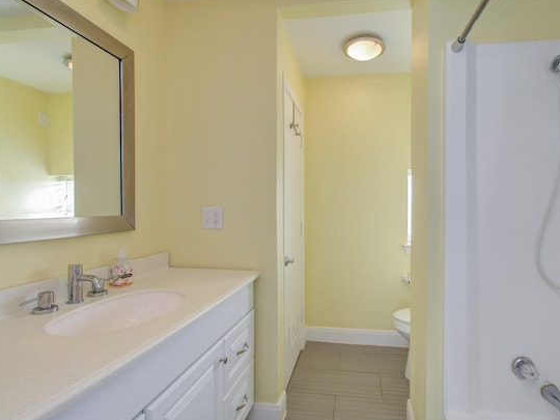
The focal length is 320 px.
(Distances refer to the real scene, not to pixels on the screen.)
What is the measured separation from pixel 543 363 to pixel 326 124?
224cm

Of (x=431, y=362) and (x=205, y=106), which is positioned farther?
(x=205, y=106)

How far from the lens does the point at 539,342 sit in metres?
1.36

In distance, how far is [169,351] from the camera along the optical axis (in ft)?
3.16

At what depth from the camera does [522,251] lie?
1373mm

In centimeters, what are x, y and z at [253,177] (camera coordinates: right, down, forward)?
(-15, -18, 178)

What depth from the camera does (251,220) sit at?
178 centimetres

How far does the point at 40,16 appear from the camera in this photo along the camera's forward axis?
114cm

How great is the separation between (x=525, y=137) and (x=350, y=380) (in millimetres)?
1886

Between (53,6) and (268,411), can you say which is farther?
(268,411)

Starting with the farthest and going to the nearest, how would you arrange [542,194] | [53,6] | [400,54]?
[400,54] → [542,194] → [53,6]

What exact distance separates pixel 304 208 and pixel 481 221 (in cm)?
168

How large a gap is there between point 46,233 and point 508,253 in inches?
72.6

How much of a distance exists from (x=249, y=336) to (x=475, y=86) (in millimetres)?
1596

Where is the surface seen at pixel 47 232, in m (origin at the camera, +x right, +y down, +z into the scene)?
(-0.83, 0.08, 1.15)

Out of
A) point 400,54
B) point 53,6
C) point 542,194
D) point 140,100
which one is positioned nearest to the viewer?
point 53,6

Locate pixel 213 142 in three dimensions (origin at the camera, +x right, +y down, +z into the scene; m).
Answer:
(-0.38, -0.38, 1.82)

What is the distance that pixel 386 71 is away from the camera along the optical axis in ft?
9.06

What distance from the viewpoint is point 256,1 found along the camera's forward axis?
178 centimetres

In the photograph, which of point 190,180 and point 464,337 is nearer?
point 464,337

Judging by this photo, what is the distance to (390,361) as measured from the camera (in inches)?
101

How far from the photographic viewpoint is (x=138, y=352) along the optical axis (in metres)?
0.78

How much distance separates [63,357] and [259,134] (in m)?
1.33
